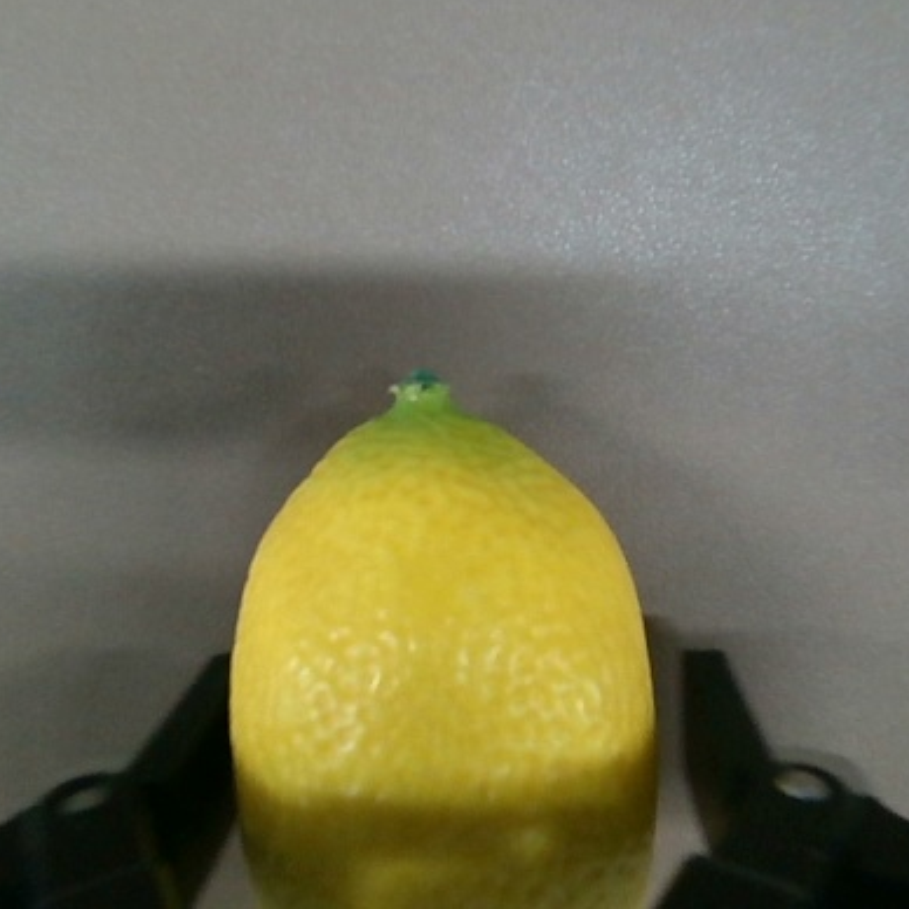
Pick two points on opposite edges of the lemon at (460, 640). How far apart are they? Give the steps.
Physical size ≈ 5.4 cm
Edge pixels: (235, 640), (643, 640)
Apparent size = 643 - 235 = 408 px
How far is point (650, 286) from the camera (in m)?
0.157
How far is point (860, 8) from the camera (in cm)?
15.3
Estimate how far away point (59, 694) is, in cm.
16.2
